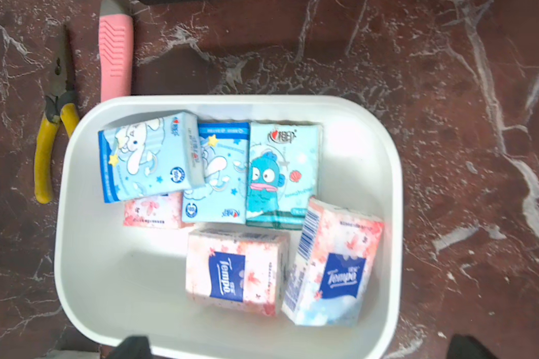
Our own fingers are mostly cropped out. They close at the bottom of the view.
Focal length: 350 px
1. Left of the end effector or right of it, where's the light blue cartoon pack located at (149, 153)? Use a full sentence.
In this image, the light blue cartoon pack located at (149, 153) sits on the gripper's left.
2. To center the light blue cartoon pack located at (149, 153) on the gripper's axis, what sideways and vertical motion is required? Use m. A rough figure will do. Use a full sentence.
The alignment correction needed for the light blue cartoon pack located at (149, 153) in the tool frame is 0.11 m left and 0.02 m down.
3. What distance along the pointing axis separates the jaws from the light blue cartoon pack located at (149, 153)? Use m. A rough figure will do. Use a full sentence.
The approach-axis offset between the TCP and the light blue cartoon pack located at (149, 153) is 0.16 m.
